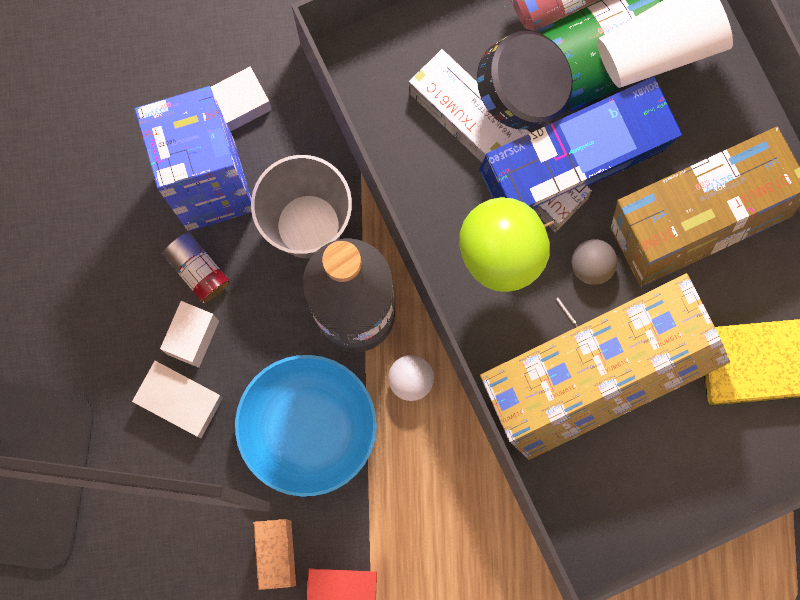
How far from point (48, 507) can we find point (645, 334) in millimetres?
577

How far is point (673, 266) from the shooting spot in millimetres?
1618

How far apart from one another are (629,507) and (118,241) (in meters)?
0.549

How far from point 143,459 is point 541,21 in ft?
1.816

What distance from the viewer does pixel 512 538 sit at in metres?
1.618

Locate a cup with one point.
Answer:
(301, 204)

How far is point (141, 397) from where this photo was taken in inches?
63.54

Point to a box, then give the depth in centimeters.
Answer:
(605, 368), 153.3 centimeters

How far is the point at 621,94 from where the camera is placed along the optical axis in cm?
157.2

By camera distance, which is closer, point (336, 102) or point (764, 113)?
point (336, 102)

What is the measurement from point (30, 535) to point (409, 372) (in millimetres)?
386

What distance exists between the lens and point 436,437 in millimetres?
1632

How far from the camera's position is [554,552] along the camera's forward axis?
1497 millimetres

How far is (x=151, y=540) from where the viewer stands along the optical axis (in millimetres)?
1622

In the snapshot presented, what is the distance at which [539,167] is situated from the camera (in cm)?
156.6

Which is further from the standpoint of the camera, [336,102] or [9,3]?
[9,3]

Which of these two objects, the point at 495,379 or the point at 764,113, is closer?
the point at 495,379

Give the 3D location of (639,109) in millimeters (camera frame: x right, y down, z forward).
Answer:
(218, -173, 1572)

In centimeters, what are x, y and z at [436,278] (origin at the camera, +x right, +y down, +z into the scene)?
(3.5, -2.1, 165.1)
